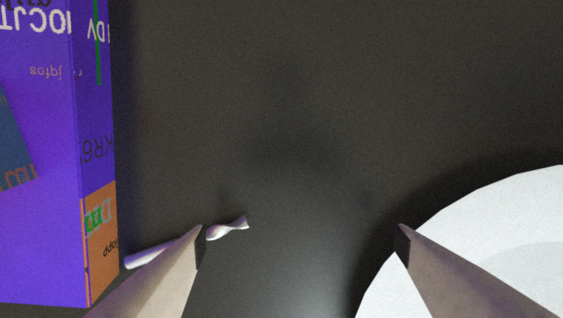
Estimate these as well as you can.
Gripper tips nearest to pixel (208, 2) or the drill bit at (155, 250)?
The drill bit at (155, 250)
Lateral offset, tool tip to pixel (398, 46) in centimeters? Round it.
Right: 5 cm
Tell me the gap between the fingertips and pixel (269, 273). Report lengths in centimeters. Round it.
Roughly 5 cm
